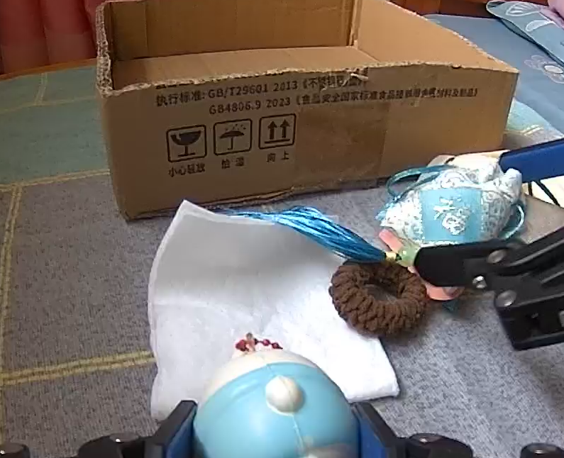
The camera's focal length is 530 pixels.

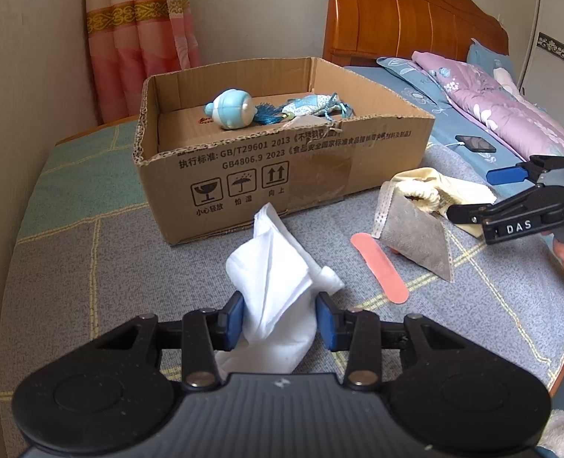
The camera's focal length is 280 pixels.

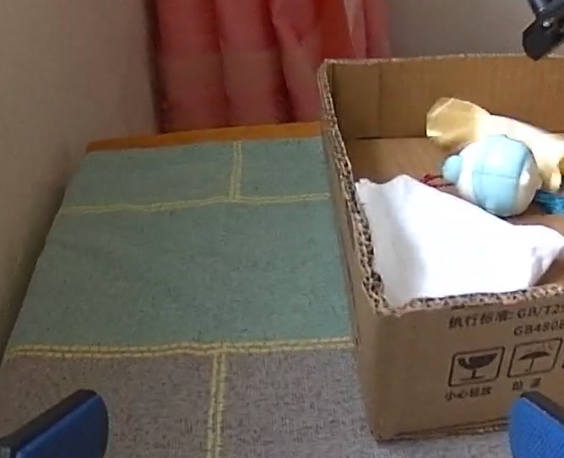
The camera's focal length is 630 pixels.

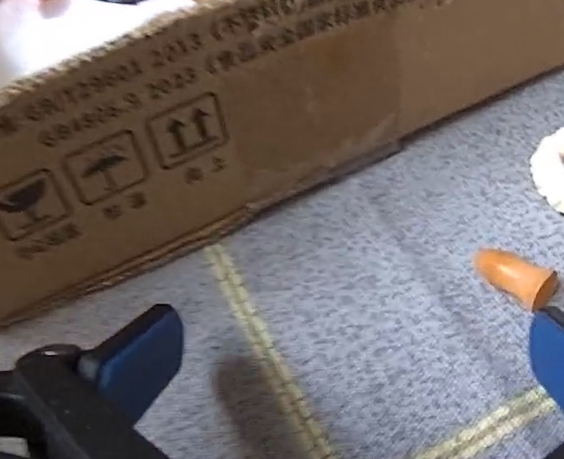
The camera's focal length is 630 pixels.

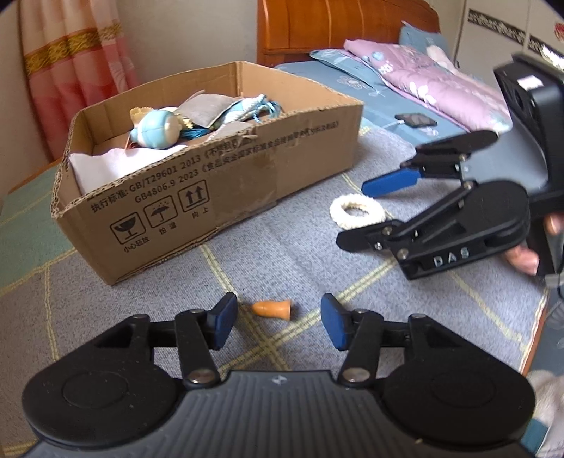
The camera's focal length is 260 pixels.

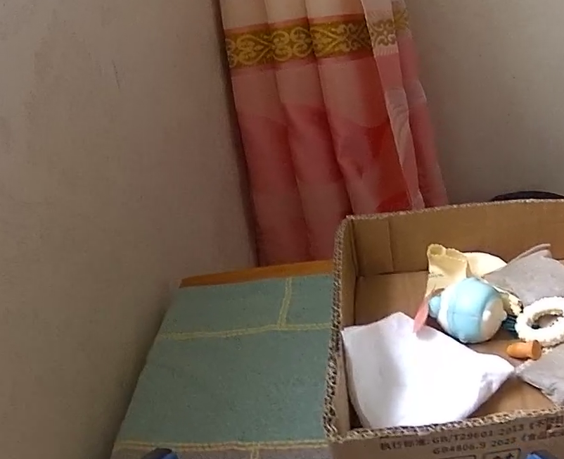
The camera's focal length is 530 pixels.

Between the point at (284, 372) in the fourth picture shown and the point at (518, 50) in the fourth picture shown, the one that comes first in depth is the point at (284, 372) in the fourth picture shown.
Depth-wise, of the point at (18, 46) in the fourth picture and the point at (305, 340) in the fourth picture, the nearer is the point at (305, 340) in the fourth picture.
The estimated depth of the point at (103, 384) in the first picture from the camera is 20.0cm.
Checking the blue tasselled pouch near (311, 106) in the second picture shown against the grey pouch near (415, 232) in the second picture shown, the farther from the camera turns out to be the blue tasselled pouch.
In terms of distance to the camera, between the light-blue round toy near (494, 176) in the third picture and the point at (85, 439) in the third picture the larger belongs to the light-blue round toy near (494, 176) in the third picture.
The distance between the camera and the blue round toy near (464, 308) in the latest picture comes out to 34.5cm.
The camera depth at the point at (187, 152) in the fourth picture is 17.2cm.
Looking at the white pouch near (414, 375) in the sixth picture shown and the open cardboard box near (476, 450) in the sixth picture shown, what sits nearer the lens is the open cardboard box.
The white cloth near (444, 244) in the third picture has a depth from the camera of 31.6cm.
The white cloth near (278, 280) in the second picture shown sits 13.6cm from the camera.
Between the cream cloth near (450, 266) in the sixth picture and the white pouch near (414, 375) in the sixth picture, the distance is 13.7cm.
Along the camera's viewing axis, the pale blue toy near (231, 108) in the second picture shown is 26.7cm out.
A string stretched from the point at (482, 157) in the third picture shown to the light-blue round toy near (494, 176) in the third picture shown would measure 1.3cm.
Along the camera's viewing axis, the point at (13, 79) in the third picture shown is 36.8cm out.
